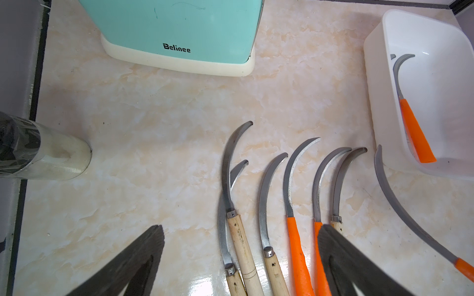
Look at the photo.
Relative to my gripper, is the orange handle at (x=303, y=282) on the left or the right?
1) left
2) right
2

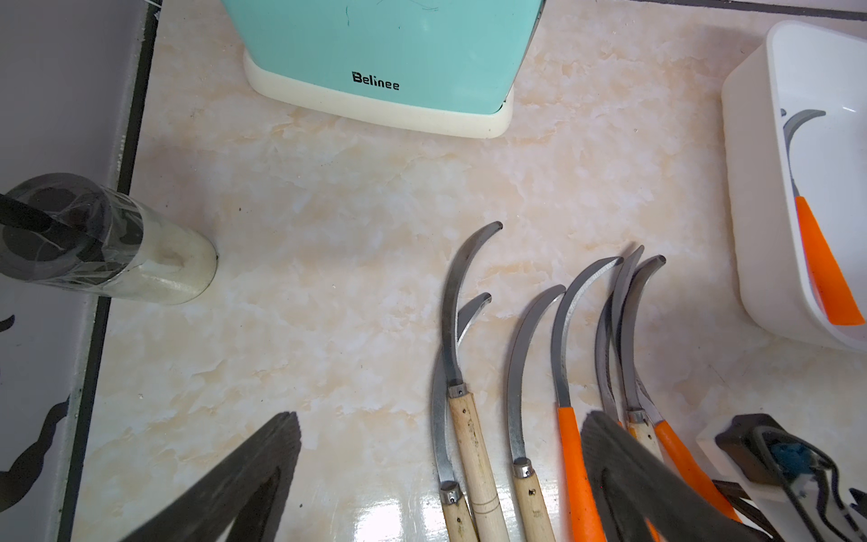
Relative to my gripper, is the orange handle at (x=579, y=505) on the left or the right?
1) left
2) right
2

